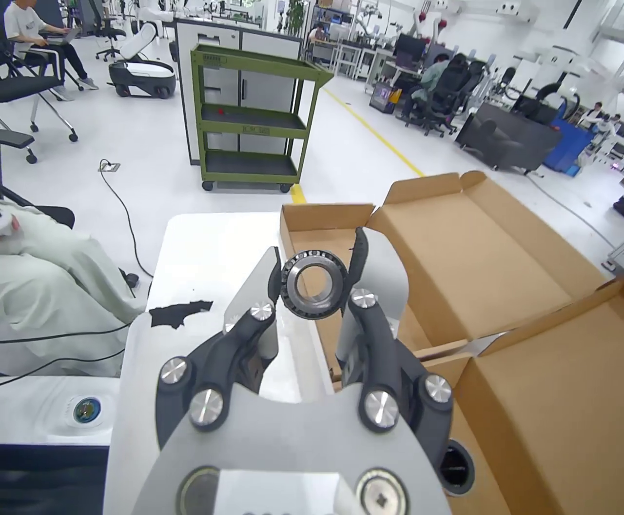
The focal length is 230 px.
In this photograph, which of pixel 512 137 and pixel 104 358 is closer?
pixel 104 358

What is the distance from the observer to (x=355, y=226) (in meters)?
0.54

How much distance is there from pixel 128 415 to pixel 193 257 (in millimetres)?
271

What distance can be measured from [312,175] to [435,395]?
1.86 meters

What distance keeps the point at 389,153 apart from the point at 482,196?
2178 mm

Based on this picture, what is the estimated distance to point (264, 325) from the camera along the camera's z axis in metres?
0.08

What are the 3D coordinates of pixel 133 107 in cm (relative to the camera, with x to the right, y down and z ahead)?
(-171.6, -139.0, 225.6)

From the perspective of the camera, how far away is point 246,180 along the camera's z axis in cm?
150.8

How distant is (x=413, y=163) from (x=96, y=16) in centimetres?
481.9

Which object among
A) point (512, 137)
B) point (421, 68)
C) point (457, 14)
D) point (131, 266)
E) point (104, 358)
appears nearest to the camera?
point (104, 358)

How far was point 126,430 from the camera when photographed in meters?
0.18

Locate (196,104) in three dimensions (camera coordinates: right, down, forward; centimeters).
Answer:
(-55.4, -72.5, 117.5)

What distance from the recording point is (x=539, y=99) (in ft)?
7.25

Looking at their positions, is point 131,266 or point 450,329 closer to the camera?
point 450,329

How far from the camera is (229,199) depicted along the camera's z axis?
1489 mm

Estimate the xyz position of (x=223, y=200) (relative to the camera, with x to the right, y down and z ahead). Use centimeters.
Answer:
(-50.9, -28.7, 147.2)

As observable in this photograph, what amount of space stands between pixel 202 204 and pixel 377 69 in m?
4.55

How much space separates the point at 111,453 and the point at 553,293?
0.59 metres

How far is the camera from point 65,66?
2.26m

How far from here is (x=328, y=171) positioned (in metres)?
1.91

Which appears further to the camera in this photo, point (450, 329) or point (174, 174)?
point (174, 174)

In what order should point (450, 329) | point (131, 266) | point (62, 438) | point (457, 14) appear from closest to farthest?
point (450, 329) → point (62, 438) → point (131, 266) → point (457, 14)

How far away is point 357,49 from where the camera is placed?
14.036 feet
